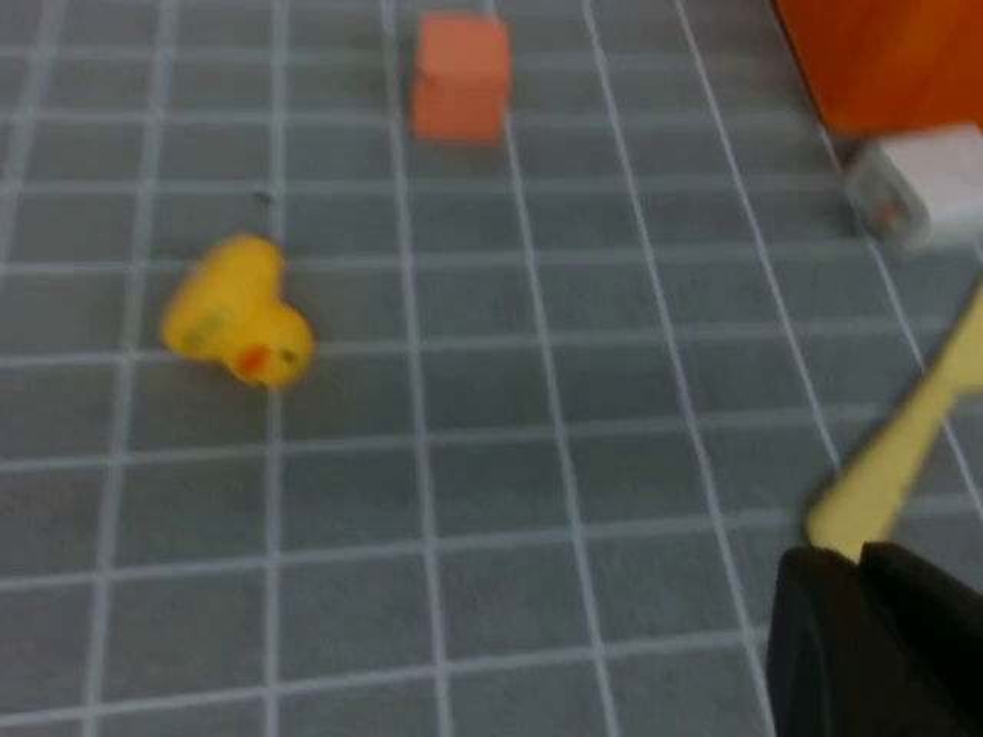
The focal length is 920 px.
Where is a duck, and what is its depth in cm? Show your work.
Pixel: (226, 315)
Endpoints: (185, 281), (313, 334)
Apparent size = √((313 - 185)² + (334 - 281)²) = 139 px
Actual size ≈ 4.6 cm
Depth = focal length × actual size / apparent size = 920 × 4.6 / 139 = 30.4 cm
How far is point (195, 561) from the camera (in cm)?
29.2
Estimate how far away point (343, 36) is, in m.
0.44
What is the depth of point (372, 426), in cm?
32.4
